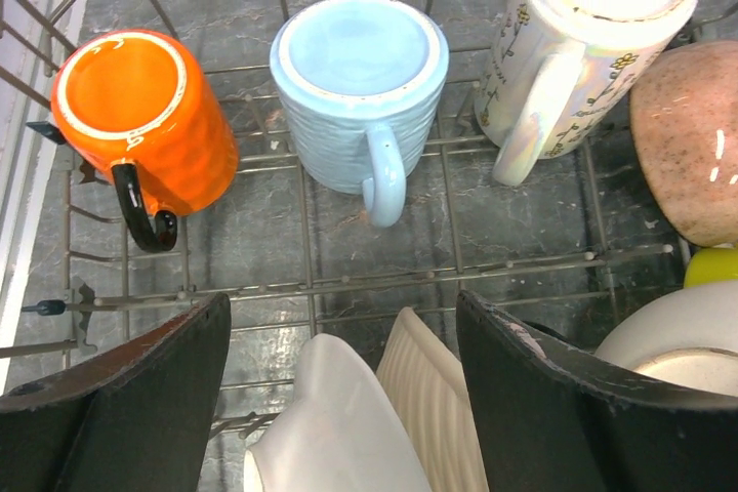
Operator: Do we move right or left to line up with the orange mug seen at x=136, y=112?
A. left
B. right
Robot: A
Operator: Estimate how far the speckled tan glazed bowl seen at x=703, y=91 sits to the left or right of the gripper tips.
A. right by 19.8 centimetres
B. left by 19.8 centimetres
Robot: A
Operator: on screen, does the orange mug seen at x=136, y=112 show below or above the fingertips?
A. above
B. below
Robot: A
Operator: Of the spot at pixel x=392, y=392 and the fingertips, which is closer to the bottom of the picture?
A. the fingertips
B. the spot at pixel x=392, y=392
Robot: B
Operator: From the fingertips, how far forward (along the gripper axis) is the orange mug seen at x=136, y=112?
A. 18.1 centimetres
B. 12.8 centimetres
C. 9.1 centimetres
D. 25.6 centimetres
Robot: B
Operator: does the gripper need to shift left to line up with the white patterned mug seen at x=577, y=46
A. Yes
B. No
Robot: B
